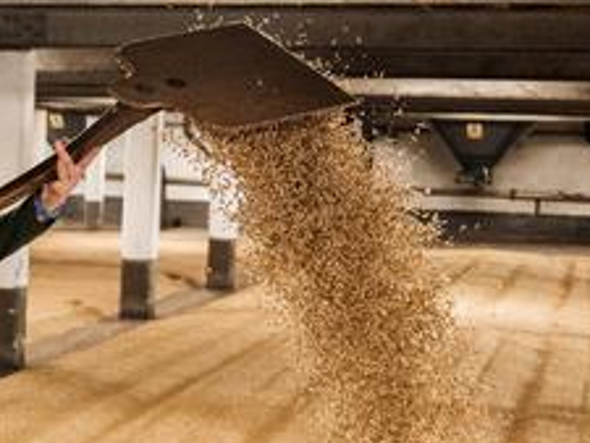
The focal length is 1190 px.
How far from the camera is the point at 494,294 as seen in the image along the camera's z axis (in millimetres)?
16427

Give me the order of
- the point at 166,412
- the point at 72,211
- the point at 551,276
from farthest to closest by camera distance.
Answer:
the point at 72,211 → the point at 551,276 → the point at 166,412

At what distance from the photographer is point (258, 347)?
1094 cm

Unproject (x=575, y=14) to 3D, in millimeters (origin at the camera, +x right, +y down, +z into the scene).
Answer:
(1737, -1300, 8059)

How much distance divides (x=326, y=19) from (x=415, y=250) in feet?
15.4

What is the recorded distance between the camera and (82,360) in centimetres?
959

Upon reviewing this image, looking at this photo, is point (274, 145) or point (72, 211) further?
point (72, 211)

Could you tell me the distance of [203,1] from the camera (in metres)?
5.87

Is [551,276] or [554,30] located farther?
[551,276]

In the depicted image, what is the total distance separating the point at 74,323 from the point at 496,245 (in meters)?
16.3

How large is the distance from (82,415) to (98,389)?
94cm

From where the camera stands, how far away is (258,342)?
37.0 ft

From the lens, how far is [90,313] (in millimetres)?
12539

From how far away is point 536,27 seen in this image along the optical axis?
26.3 feet

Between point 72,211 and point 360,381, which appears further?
point 72,211

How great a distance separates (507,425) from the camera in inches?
316

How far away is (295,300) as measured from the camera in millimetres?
3600

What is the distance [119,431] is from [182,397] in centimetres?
128

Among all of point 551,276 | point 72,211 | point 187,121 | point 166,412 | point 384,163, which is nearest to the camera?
point 187,121

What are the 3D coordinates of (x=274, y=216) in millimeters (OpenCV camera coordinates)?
(-63, -14, 3456)

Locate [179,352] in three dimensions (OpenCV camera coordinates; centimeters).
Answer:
(-100, 114, 1036)

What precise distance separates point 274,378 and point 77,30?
3.06 m

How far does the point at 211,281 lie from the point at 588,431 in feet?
26.7
